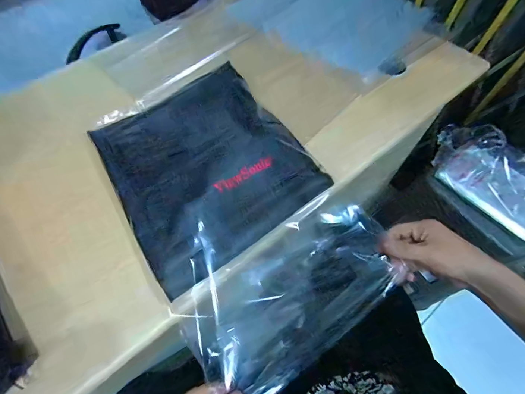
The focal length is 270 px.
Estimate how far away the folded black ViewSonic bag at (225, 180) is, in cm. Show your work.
Endpoints: (140, 249), (298, 140)
Actual size ≈ 28.0 cm
Size in pixels = √((298 - 140)² + (249 - 140)²) = 192 px
Distance = focal length · actual size / size in pixels = 270 · 28.0 / 192 = 39.4 cm
